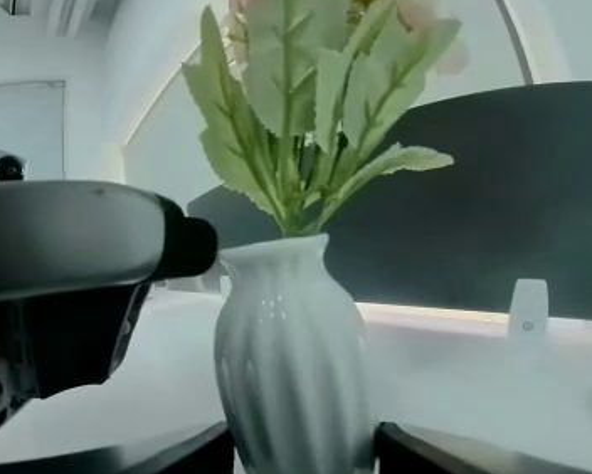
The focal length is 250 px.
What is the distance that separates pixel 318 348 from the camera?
6.2cm

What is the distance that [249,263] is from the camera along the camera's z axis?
0.231 ft

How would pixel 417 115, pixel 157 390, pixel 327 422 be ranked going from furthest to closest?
pixel 417 115, pixel 157 390, pixel 327 422

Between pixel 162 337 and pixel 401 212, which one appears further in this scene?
pixel 162 337

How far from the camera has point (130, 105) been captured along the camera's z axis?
129.0cm

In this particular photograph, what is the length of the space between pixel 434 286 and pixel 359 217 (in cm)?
12.8

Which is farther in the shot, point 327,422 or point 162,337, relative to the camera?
point 162,337

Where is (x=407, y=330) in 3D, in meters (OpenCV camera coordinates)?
(0.133, 0.106, 0.267)

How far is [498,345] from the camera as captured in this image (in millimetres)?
191

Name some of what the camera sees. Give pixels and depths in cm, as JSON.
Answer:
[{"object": "white ribbed vase", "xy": [291, 380], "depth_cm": 5.9}]

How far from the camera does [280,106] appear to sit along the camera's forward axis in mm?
71

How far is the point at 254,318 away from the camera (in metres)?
0.066

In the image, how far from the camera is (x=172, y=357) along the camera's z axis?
11.41 inches

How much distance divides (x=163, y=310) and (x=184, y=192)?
618mm

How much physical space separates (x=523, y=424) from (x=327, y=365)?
155 mm

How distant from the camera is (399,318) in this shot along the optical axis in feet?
1.002

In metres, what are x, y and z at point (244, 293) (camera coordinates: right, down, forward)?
(-0.015, 0.016, 0.070)

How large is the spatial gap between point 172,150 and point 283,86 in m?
1.235
